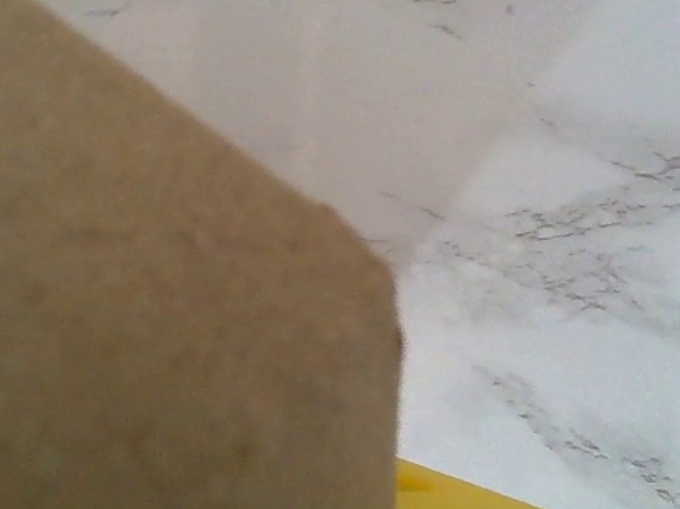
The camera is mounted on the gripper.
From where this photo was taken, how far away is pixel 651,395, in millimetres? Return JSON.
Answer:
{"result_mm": 224}
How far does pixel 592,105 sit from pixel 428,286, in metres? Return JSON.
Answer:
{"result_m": 0.090}
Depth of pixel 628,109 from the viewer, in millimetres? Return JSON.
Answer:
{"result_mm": 227}
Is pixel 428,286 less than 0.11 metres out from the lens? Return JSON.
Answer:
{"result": false}
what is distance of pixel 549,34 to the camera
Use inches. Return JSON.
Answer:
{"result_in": 9.1}
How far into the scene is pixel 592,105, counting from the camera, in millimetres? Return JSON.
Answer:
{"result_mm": 229}
